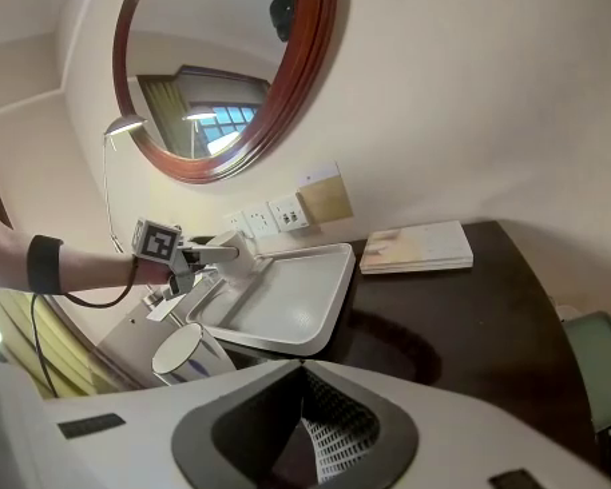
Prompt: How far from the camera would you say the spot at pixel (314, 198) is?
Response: 0.449 m

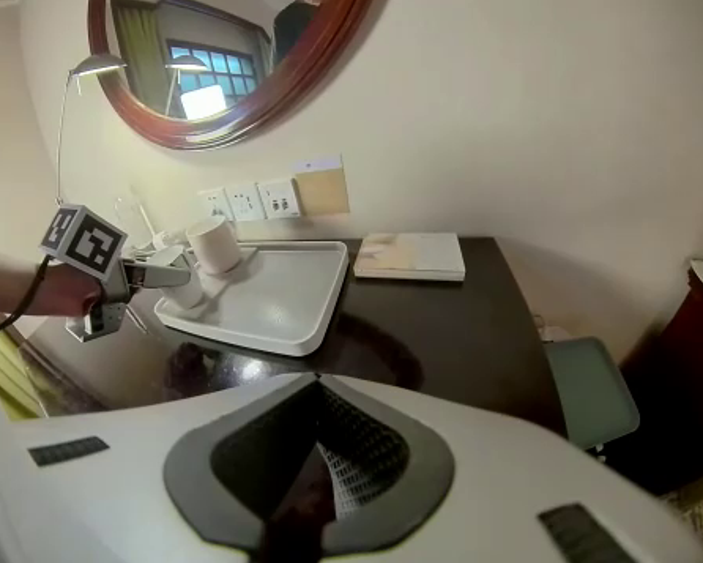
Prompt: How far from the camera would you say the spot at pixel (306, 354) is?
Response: 0.285 m

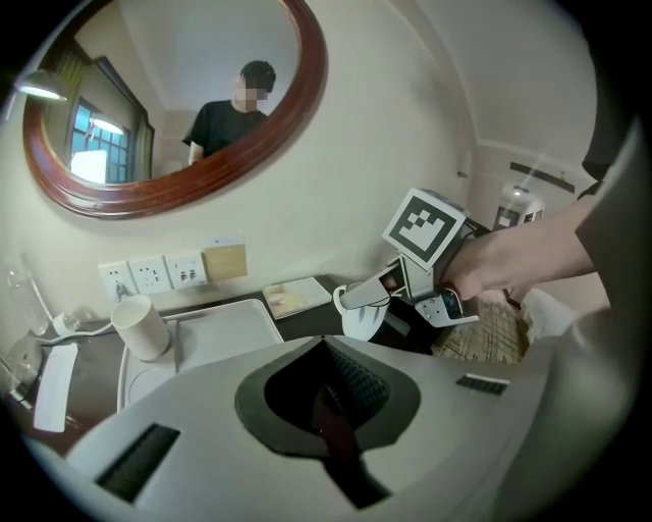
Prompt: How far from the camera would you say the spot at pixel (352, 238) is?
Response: 0.614 m

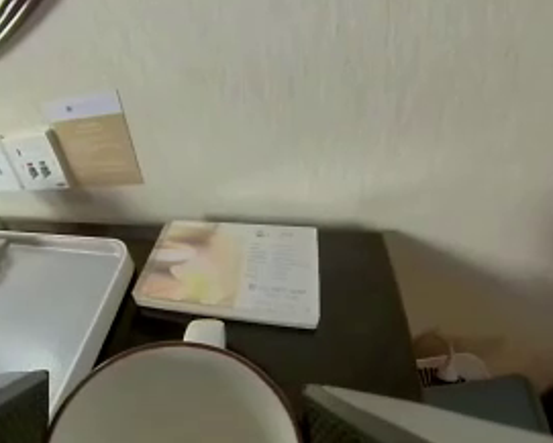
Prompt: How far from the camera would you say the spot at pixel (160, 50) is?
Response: 0.253 m

